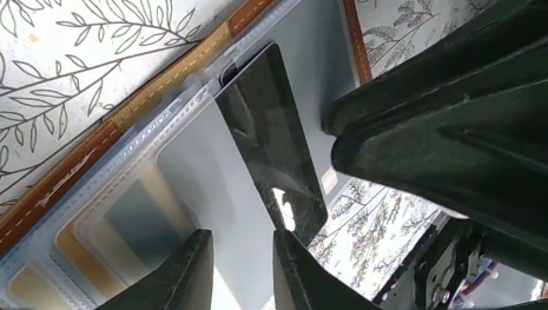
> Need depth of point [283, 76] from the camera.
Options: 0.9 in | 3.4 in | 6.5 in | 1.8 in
6.5 in
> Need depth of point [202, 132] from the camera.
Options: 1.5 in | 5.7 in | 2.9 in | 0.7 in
5.7 in
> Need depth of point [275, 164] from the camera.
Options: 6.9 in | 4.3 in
6.9 in
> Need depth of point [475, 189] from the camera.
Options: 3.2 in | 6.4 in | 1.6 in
6.4 in
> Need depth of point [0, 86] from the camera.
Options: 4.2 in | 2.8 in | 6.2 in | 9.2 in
4.2 in
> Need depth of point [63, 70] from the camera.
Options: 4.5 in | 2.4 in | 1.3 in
4.5 in
